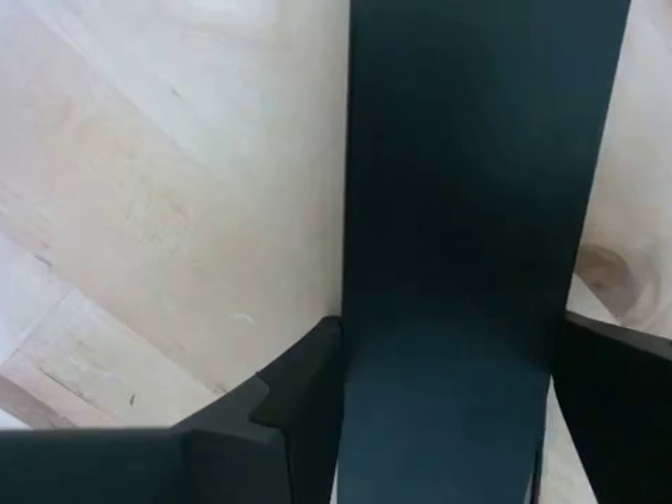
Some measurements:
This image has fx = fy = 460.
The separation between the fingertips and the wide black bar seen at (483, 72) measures 2 inches.
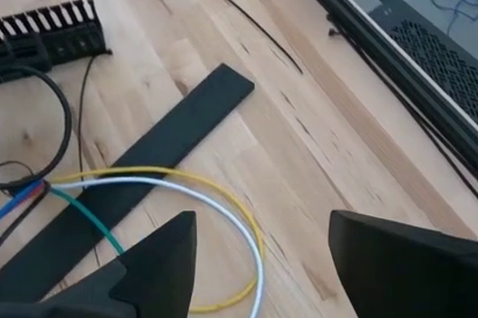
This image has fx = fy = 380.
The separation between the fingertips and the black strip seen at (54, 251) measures 13 inches.
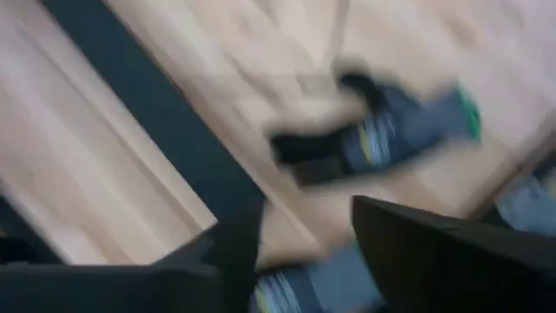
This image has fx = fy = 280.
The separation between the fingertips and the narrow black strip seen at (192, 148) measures 10 inches.
